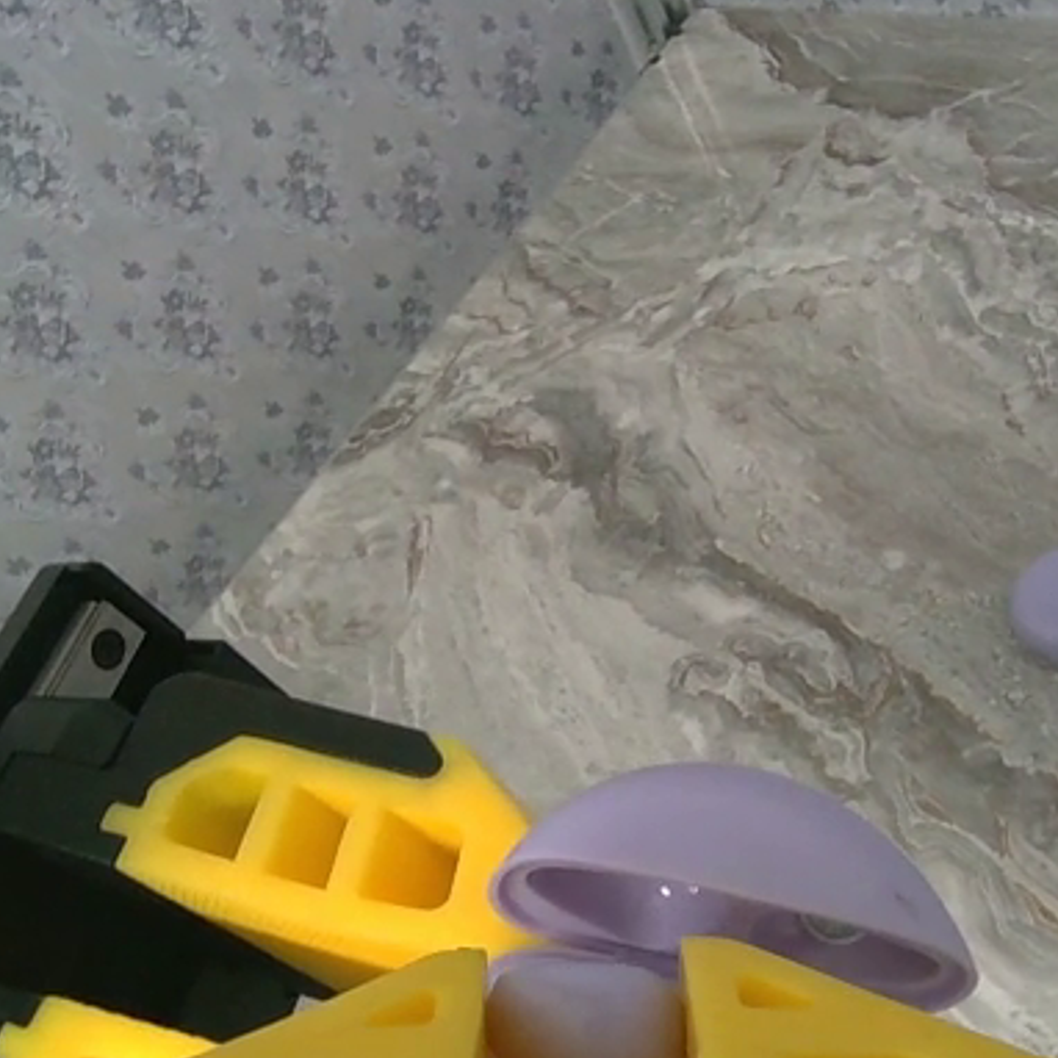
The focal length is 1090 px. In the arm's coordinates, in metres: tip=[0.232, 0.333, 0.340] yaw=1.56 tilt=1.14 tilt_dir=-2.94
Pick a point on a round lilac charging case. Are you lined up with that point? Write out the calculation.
Round lilac charging case: pixel (666, 854)
Where the gripper would land, going straight down: (587, 999)
Gap right in the picture ~ 0.011 m
Gap up in the picture ~ 0.009 m
Picture right, in the arm's axes = (cos(yaw), sin(yaw)) = (cos(1.56), sin(1.56)) = (0.011, 1.000)
Picture up, in the arm's axes = (-sin(yaw), cos(yaw)) = (-1.000, 0.011)
Move = gap right * picture right + gap up * picture up = 0.011 * (0.011, 1.000) + 0.009 * (-1.000, 0.011) = (-0.009, 0.011) m
Goal = tip + move = (0.232, 0.333) + (-0.009, 0.011) = (0.223, 0.344) m
Distance to move = sqrt((-0.009)**2 + 0.011**2) = 0.014 m
Lined up (within 0.02 m)? 0.014 < 0.02, so yes
